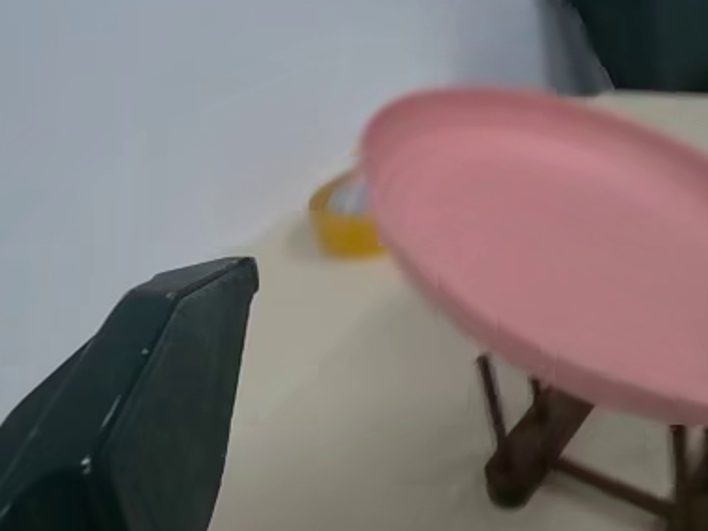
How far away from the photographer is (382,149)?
302mm

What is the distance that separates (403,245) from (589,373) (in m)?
0.077

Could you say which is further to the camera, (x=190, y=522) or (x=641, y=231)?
(x=641, y=231)

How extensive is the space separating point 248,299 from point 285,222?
0.605 m

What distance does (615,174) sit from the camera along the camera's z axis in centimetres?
34.9

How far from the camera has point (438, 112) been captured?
0.339m

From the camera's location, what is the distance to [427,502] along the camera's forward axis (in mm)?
397

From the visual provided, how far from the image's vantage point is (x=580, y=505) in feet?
1.206

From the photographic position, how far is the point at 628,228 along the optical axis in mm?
316

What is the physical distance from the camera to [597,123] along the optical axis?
360 millimetres

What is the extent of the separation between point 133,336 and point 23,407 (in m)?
0.011

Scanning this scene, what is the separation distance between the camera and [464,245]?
0.890ft

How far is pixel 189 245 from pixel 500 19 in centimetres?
49.3

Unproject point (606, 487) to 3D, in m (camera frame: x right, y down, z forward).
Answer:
(0.127, 0.112, 0.365)

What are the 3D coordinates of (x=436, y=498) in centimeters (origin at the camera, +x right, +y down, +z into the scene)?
(4.5, 12.4, 39.7)

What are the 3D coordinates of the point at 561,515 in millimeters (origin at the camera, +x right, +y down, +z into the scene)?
(104, 125, 367)

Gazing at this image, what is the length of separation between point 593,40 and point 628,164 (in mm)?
640

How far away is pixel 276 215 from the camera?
715 mm
